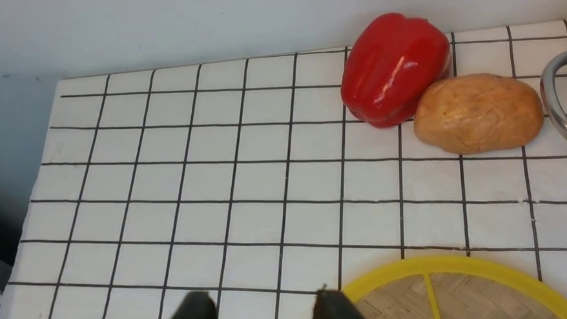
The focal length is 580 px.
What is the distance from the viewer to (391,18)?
48.8cm

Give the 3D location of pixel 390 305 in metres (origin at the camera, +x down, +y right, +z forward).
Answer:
(0.105, 0.077, 0.419)

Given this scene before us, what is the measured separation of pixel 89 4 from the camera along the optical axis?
1.734ft

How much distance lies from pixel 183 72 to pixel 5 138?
29.0 cm

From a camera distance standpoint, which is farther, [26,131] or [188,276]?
[26,131]

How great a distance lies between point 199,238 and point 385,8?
263mm

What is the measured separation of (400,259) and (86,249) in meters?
0.267

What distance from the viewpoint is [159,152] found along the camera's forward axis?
542mm

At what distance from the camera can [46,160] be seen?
558 millimetres

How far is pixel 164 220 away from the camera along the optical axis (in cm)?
50.4

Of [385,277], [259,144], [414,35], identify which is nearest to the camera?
[385,277]

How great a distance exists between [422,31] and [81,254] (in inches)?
13.37

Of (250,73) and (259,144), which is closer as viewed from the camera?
(259,144)

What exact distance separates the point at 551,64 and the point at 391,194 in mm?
149

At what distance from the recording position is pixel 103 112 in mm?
576

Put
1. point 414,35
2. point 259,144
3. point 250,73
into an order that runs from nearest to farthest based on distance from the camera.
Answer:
point 414,35
point 259,144
point 250,73

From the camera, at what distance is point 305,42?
1.873ft

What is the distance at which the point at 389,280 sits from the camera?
43.2 centimetres

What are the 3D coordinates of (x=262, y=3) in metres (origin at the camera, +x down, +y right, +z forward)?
(-0.139, -0.019, 0.529)

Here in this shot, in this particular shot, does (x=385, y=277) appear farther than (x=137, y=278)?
No

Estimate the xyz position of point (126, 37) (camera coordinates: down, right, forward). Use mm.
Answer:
(-119, -152, 565)

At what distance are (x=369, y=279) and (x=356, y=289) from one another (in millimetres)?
13

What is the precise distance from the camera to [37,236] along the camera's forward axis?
0.515 meters
